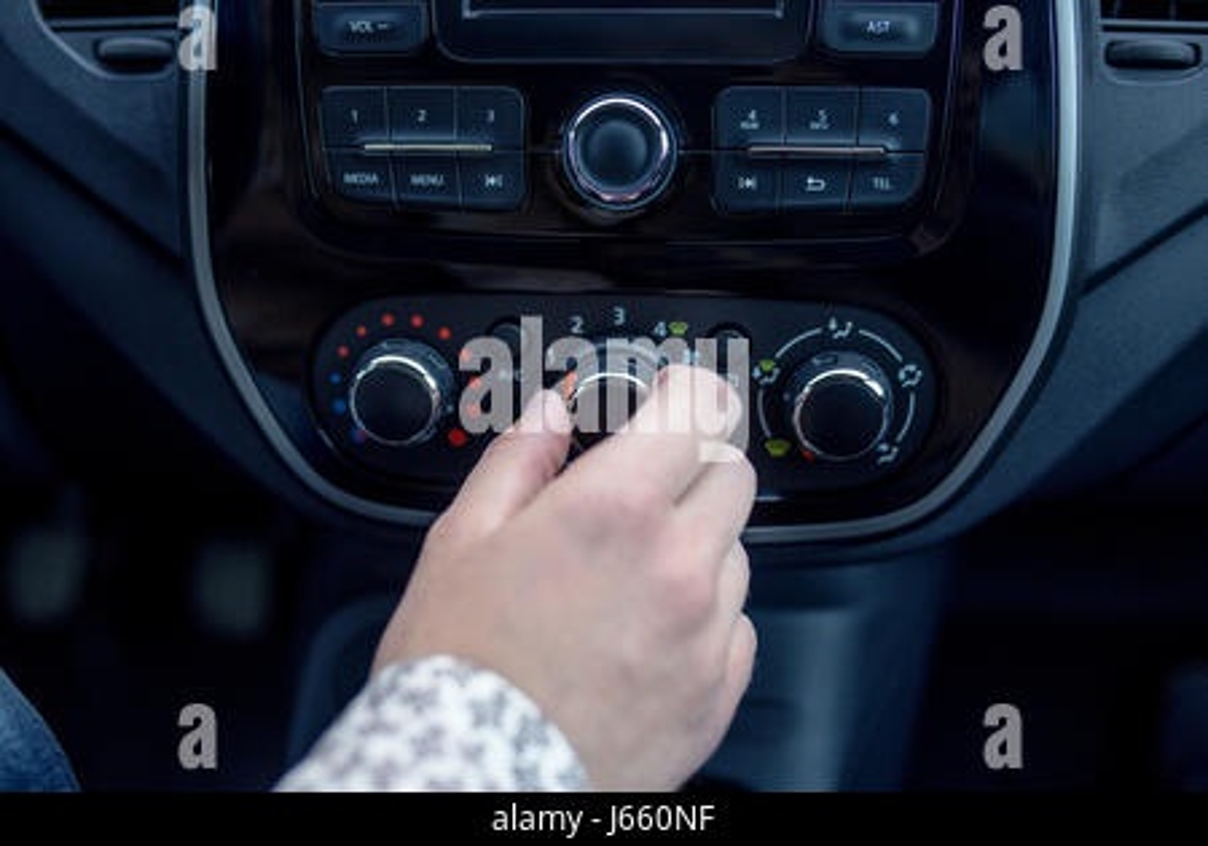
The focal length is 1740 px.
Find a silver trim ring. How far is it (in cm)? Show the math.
Location: (637, 189)
Edge pixels: (613, 95), (626, 208)
Size in pixels = sqrt((626 - 613)^2 + (208 - 95)^2) = 114 px
Real size: about 3.3 cm
Distance from the camera = focal length * real size / size in pixels = 1740 * 3.3 / 114 = 50.4 cm
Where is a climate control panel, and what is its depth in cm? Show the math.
Location: (608, 371)
Edge pixels: (312, 371), (935, 388)
Size in pixels = sqrt((935 - 312)^2 + (388 - 371)^2) = 623 px
Real size: about 19.1 cm
Distance from the camera = focal length * real size / size in pixels = 1740 * 19.1 / 623 = 53.3 cm
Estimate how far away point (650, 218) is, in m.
0.516
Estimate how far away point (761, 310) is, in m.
0.529
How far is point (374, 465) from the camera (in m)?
0.562
